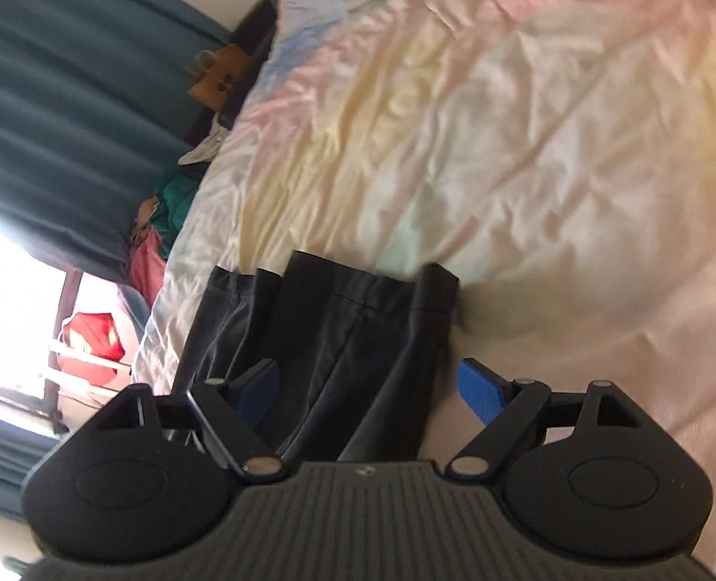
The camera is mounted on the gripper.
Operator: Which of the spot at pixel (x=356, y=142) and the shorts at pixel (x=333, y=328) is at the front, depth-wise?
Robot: The shorts at pixel (x=333, y=328).
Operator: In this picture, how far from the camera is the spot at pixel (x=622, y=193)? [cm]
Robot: 15.0 cm.
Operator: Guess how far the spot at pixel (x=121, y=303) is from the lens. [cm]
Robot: 125.9 cm.
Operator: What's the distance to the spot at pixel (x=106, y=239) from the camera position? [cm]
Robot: 126.5 cm.
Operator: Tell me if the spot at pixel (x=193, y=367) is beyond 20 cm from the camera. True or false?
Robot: True.
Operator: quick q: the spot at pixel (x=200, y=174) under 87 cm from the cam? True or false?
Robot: False.
